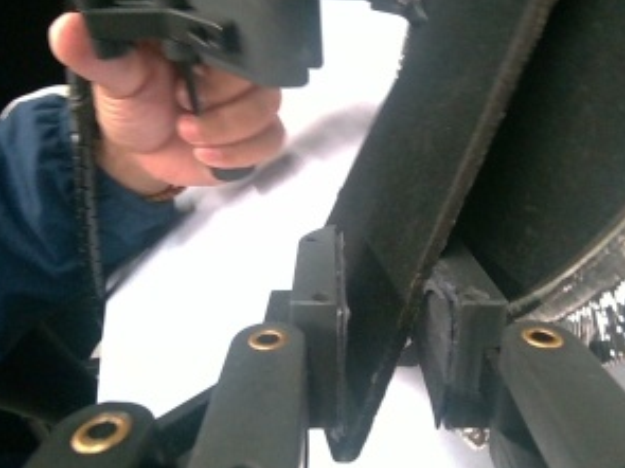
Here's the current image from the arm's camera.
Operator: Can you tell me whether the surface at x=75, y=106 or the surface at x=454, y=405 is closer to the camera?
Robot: the surface at x=454, y=405
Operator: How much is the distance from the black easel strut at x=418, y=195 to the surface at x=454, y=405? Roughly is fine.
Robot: 4cm
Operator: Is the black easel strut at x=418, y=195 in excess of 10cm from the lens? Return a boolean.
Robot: false
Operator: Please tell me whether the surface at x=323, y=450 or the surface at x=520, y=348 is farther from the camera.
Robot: the surface at x=323, y=450
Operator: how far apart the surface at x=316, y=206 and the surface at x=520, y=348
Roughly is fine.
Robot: 16cm
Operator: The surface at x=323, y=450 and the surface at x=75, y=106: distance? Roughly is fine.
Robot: 20cm
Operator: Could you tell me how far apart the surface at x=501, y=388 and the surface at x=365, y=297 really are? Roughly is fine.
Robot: 3cm
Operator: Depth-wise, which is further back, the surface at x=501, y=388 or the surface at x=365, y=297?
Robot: the surface at x=365, y=297
